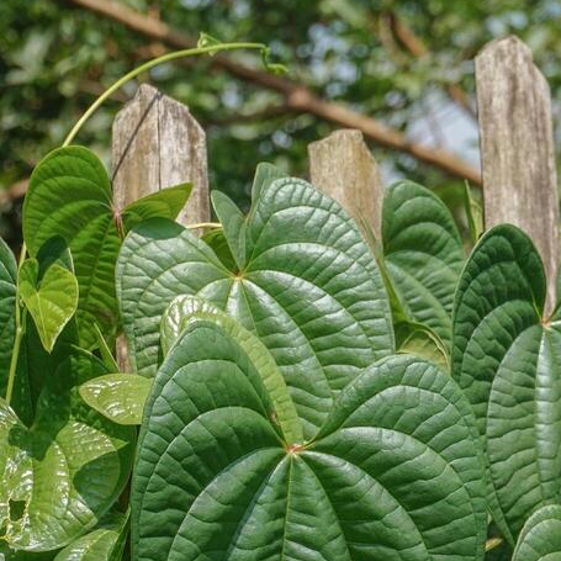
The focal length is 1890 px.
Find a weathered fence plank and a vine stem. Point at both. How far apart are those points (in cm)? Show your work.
Weathered fence plank: at (519, 148), depth: about 113.0 cm
Vine stem: at (148, 67), depth: about 98.3 cm
Offset in the image plane: about 20.7 cm
Depth offset = 113.0 - 98.3 = 14.7 cm
Straight-line distance = sqrt(offset in the image plane^2 + depth offset^2) = sqrt(20.7^2 + 14.7^2) = 25.4 cm
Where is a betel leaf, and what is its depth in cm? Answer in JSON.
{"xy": [300, 550], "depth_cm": 90.8}
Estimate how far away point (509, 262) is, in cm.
100.9
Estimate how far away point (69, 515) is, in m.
0.93
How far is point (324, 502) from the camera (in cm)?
91.2
